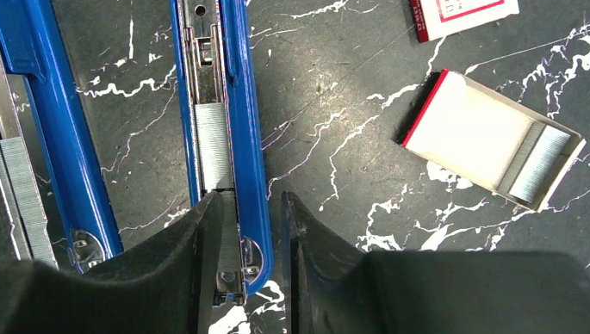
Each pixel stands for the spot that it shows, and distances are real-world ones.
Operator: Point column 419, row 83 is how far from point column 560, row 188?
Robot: 88 mm
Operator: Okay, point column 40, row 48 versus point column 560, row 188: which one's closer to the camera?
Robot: Point column 40, row 48
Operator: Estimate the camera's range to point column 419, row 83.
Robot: 174 mm
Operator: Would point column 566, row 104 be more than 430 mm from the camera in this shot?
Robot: No
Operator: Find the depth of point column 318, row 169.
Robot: 180 mm
